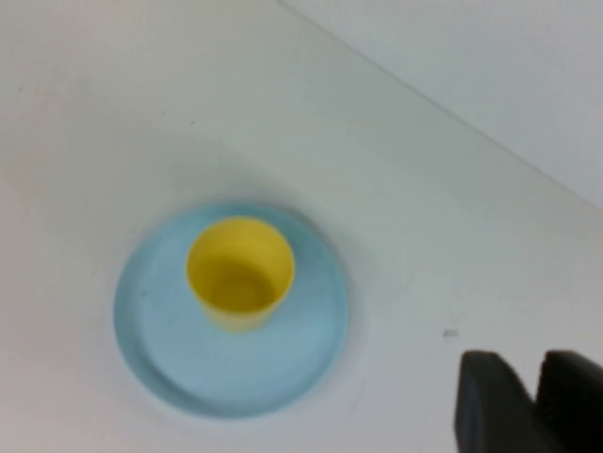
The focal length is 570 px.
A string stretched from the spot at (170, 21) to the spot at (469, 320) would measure 413 mm.
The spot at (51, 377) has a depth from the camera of 445 mm.
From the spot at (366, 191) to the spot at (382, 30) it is 161 mm.
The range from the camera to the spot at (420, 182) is 541 mm.
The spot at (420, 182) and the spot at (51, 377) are 361 mm apart.
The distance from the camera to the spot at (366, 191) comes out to 533 mm.
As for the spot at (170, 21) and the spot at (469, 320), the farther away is the spot at (170, 21).
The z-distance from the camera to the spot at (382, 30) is 558 mm.
